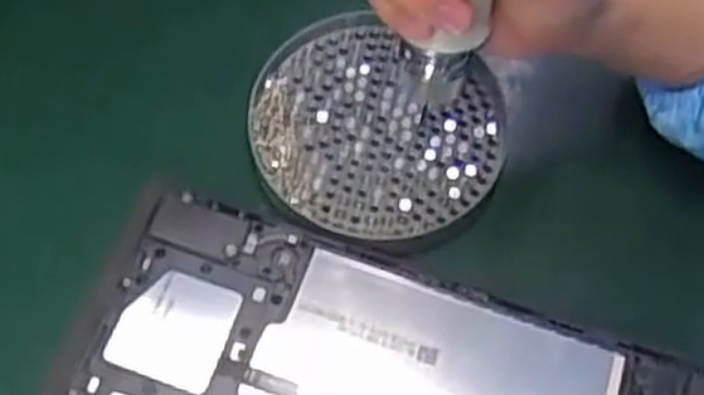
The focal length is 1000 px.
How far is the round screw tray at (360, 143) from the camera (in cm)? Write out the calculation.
Edge pixels: (246, 129), (506, 129)
Real size ≈ 11.7 cm
Size in pixels = 506 - 246 = 260 px
Distance from the camera = focal length * real size / size in pixels = 1000 * 11.7 / 260 = 45.0 cm
